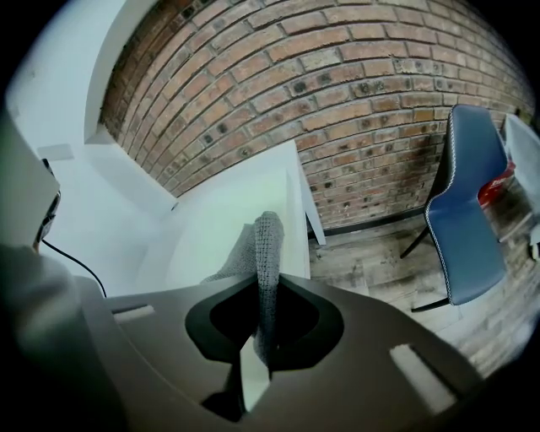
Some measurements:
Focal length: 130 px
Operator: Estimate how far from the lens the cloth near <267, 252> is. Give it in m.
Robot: about 0.091 m
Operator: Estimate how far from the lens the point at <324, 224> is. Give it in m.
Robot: about 0.831 m
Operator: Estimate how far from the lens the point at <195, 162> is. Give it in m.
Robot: about 0.517 m
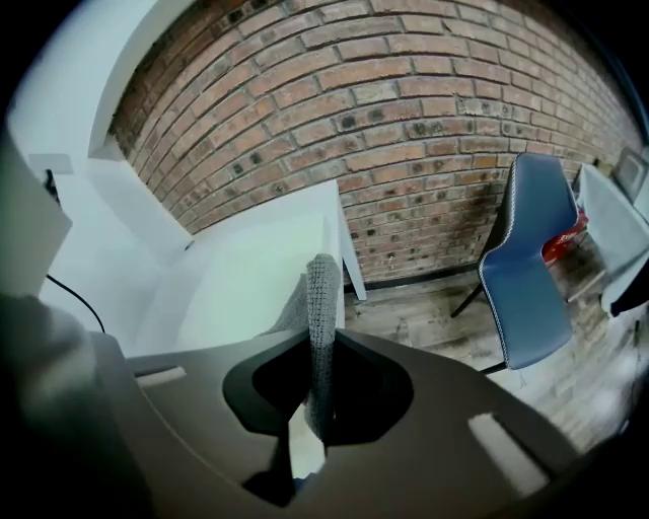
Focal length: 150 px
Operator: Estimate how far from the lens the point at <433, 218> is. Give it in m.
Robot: about 0.541 m
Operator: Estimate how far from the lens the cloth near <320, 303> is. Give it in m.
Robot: about 0.091 m
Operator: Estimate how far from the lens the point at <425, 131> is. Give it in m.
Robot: about 0.314 m
